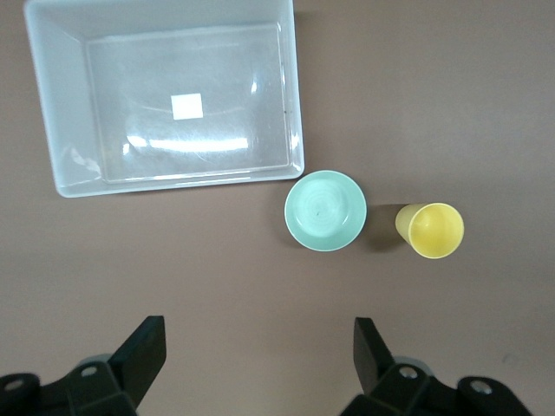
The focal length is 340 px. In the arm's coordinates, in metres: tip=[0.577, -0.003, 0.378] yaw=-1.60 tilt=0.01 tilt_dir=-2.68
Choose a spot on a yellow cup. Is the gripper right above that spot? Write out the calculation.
Yellow cup: pixel (432, 227)
Spot straight below the gripper: (273, 228)
Gap right in the picture ~ 0.245 m
Gap up in the picture ~ 0.001 m
Picture right, in the arm's axes = (cos(yaw), sin(yaw)) = (cos(-1.60), sin(-1.60)) = (-0.029, -1.000)
Picture up, in the arm's axes = (-sin(yaw), cos(yaw)) = (1.000, -0.029)
Move = gap right * picture right + gap up * picture up = 0.245 * (-0.029, -1.000) + 0.001 * (1.000, -0.029) = (-0.006, -0.245) m
Goal = tip + move = (0.577, -0.003) + (-0.006, -0.245) = (0.571, -0.248) m
Length of the move = sqrt((-0.006)**2 + (-0.245)**2) = 0.245 m
Lined up (within 0.02 m)? 0.245 >= 0.02, so no
